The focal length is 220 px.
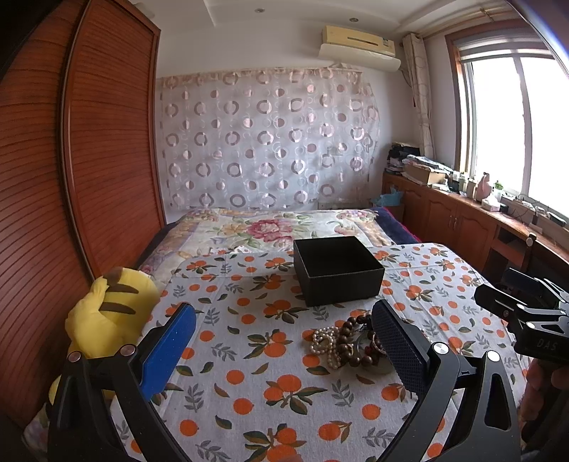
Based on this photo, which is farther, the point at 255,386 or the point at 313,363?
the point at 313,363

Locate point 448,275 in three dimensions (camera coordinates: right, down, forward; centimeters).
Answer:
(35.6, 7.4, 37.4)

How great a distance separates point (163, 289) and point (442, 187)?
1.990 metres

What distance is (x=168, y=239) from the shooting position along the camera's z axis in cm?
104.4

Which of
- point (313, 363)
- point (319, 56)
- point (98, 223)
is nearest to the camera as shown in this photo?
point (313, 363)

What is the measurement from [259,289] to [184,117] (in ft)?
7.025

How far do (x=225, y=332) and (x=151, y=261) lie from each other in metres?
0.750

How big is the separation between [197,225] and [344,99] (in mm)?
1851

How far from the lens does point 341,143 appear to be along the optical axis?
6.622 ft

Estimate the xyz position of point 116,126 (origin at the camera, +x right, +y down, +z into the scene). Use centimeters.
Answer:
(-77.1, -53.0, 68.0)

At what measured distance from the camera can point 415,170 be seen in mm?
1666

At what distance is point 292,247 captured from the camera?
43.06 inches

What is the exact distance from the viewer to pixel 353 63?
1.634m

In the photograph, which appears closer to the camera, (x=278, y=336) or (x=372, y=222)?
(x=278, y=336)

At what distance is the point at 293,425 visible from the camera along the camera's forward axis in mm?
161

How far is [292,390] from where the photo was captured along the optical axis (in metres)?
0.202

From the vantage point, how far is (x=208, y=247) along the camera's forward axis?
1047 mm
